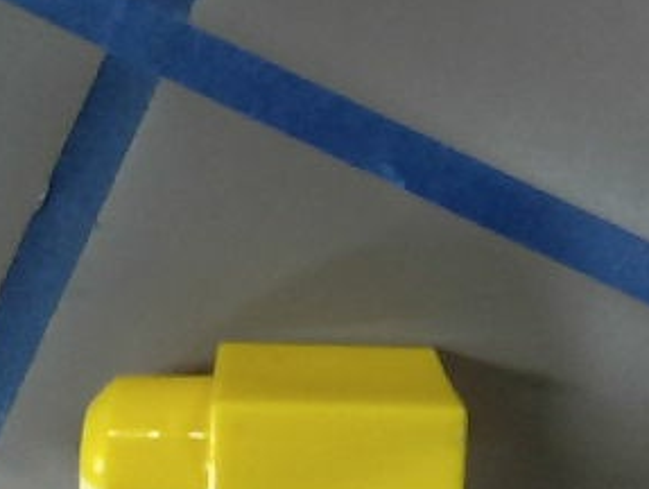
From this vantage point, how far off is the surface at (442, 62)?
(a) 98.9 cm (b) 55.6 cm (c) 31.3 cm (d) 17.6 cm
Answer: (d) 17.6 cm
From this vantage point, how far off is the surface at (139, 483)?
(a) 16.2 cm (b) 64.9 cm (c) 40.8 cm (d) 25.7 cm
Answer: (a) 16.2 cm
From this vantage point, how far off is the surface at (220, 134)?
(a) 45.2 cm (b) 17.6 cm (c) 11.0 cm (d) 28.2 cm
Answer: (b) 17.6 cm
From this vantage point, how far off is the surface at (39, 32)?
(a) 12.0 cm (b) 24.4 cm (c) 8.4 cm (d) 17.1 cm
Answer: (d) 17.1 cm
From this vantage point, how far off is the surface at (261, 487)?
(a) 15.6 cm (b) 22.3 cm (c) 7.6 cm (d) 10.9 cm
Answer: (a) 15.6 cm
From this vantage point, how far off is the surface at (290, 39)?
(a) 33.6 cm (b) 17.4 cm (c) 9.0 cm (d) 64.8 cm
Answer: (b) 17.4 cm
